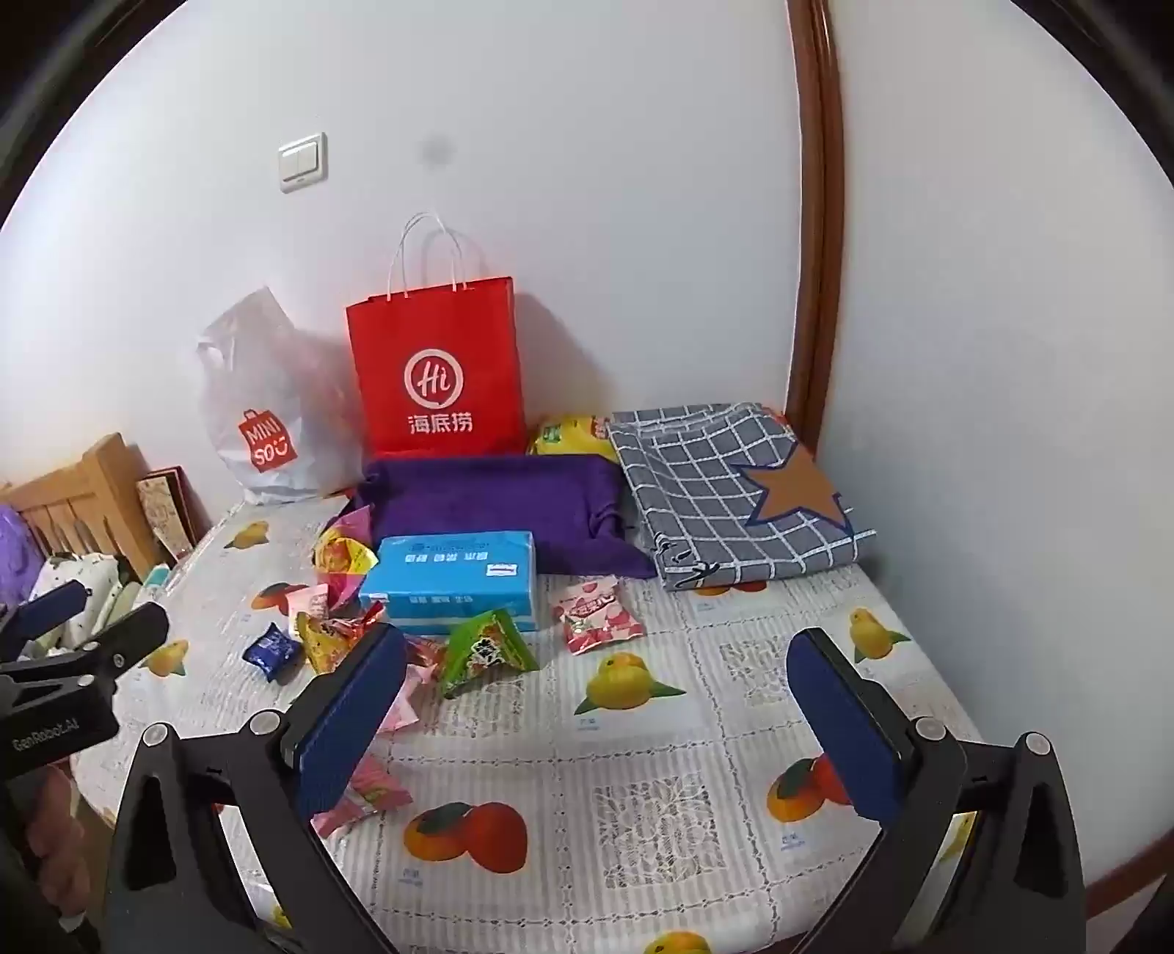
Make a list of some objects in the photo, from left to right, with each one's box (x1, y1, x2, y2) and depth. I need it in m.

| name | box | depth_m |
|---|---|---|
| white plastic bag | [197, 288, 362, 503] | 0.499 |
| red paper bag | [238, 409, 298, 473] | 0.531 |
| dark blue candy wrapper | [242, 624, 302, 682] | 0.321 |
| pink snack packet | [285, 583, 328, 633] | 0.364 |
| yellow snack packet | [295, 612, 349, 675] | 0.304 |
| pink snack packet | [312, 754, 412, 838] | 0.216 |
| yellow snack packet | [313, 527, 378, 575] | 0.376 |
| red paper bag | [347, 214, 526, 456] | 0.554 |
| purple cloth | [352, 454, 656, 578] | 0.555 |
| blue tissue pack | [359, 531, 537, 636] | 0.359 |
| pink snack packet | [376, 664, 435, 736] | 0.282 |
| green snack packet | [440, 609, 539, 698] | 0.315 |
| yellow snack packet | [528, 415, 619, 464] | 0.653 |
| pink snack packet | [553, 575, 646, 655] | 0.387 |
| gray checkered cloth | [610, 403, 875, 589] | 0.598 |

